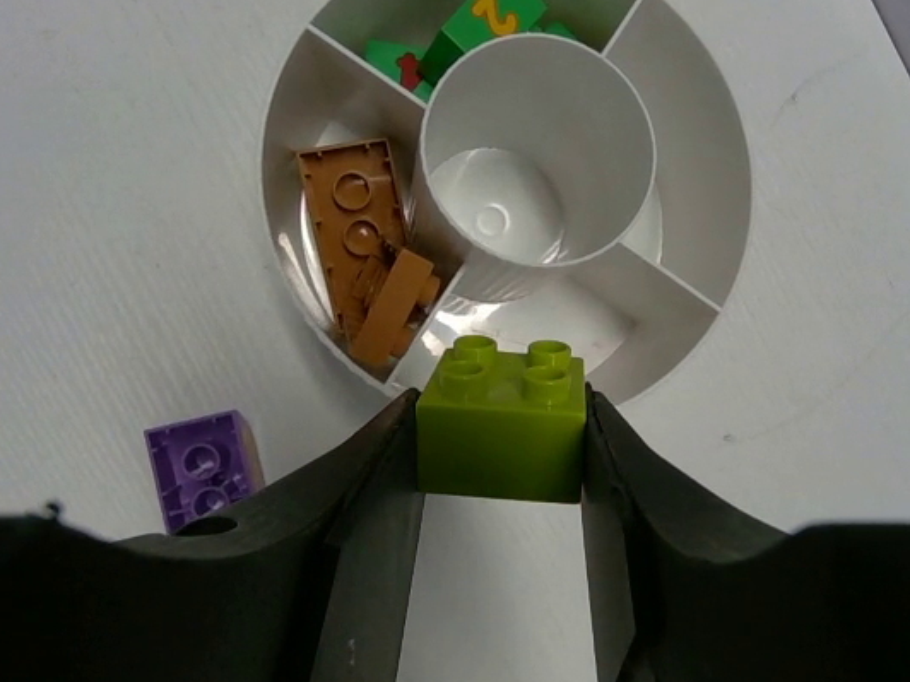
Exercise: find the lateral displacement from the fingertips to the lime brick at column 503, row 5.
Left by 0.3 cm
Exercise: find the lateral displacement from the fingertips to the purple lego at column 207, row 467.
A) left by 11.2 cm
B) right by 11.2 cm
A)
How much farther forward along the tool axis is the purple lego at column 207, row 467 than the fingertips?
A) 4.8 cm
B) 3.2 cm
B)
Measured only along the gripper's pointing direction, how far away from the fingertips is the lime brick at column 503, row 5?
A) 23.5 cm
B) 12.2 cm
C) 45.3 cm
B)
In this image, is the yellow-green lego at column 500, row 414 less than 6 cm from the tips of the fingers?
A) No
B) Yes
B)
